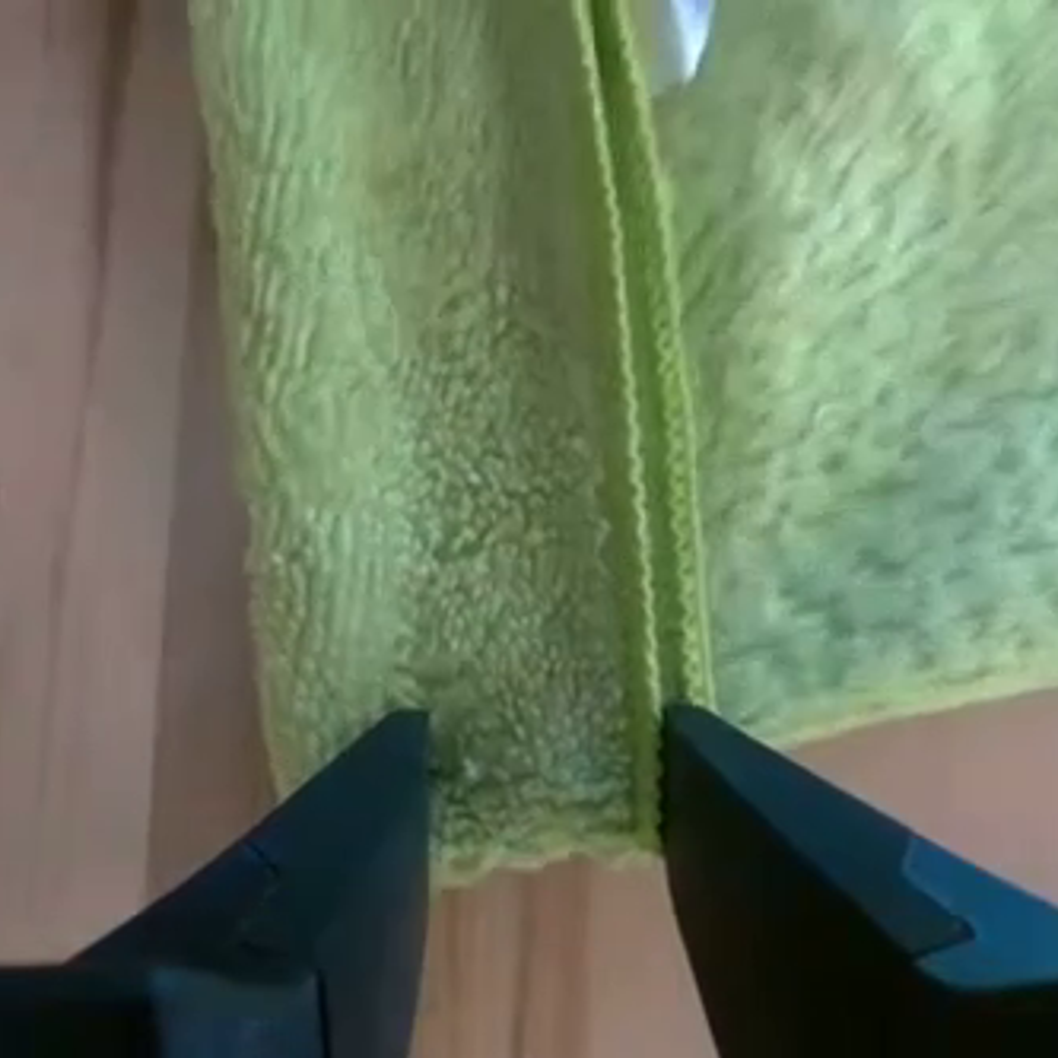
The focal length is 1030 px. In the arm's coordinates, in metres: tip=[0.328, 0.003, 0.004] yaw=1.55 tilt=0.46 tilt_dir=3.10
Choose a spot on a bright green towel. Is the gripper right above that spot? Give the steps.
Bright green towel: pixel (1008, 440)
Spot straight below the gripper: (544, 750)
Error right in the picture ≈ 0.053 m
Error up in the picture ≈ 0.035 m
Picture right, in the arm's axes = (cos(yaw), sin(yaw)) = (cos(1.55), sin(1.55)) = (0.021, 1.000)
Picture up, in the arm's axes = (-sin(yaw), cos(yaw)) = (-1.000, 0.021)
Move = error right * picture right + error up * picture up = 0.053 * (0.021, 1.000) + 0.035 * (-1.000, 0.021) = (-0.034, 0.054) m
Goal = tip + move = (0.328, 0.003) + (-0.034, 0.054) = (0.294, 0.057) m
Distance to move = sqrt((-0.034)^2 + 0.054^2) = 0.064 m
Lined up (within 0.02 m)? 0.064 >= 0.02, so no
